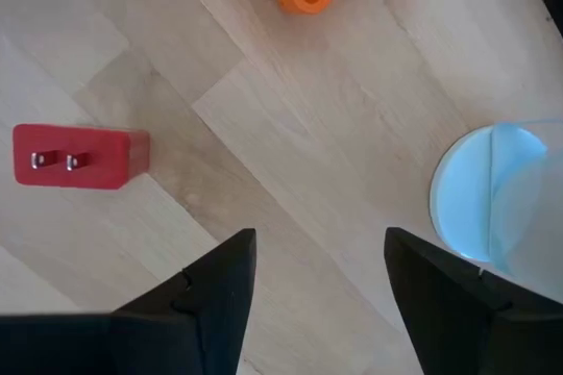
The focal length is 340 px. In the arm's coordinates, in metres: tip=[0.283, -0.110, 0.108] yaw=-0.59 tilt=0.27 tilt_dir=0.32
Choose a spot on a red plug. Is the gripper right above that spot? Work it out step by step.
Red plug: pixel (80, 156)
Where the gripper would land: (277, 186)
Gap right in the picture: about -0.095 m
Gap up in the picture: about 0.024 m
Picture right, in the arm's axes = (cos(yaw), sin(yaw)) = (cos(-0.59), sin(-0.59)) = (0.831, -0.556)
Picture up, in the arm's axes = (-sin(yaw), cos(yaw)) = (0.556, 0.831)
Move = gap right * picture right + gap up * picture up = -0.095 * (0.831, -0.556) + 0.024 * (0.556, 0.831) = (-0.066, 0.073) m
Goal = tip + move = (0.283, -0.110) + (-0.066, 0.073) = (0.217, -0.037) m
Distance to move = sqrt((-0.066)^2 + 0.073^2) = 0.098 m
Lined up (within 0.02 m)? 0.098 >= 0.02, so no
